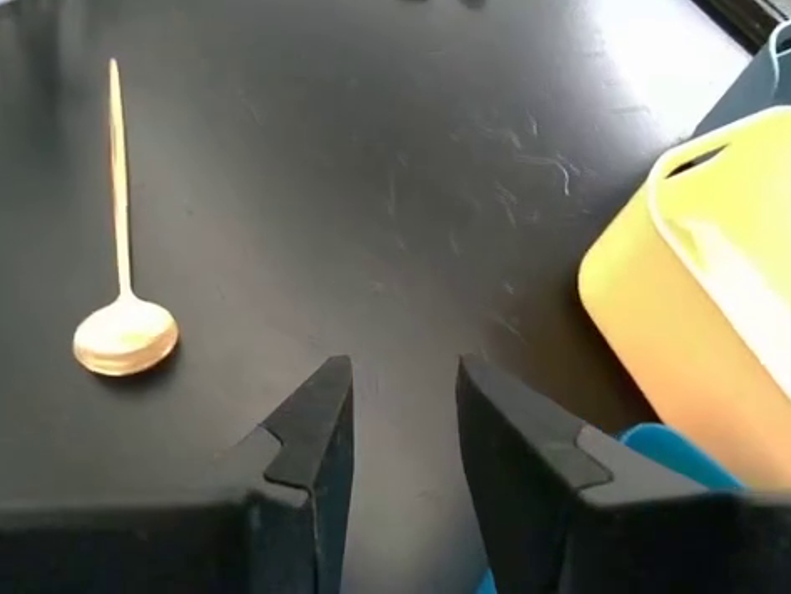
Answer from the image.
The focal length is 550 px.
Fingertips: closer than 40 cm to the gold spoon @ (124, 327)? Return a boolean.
True
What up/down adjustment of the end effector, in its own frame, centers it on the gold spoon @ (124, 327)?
3.7 cm down
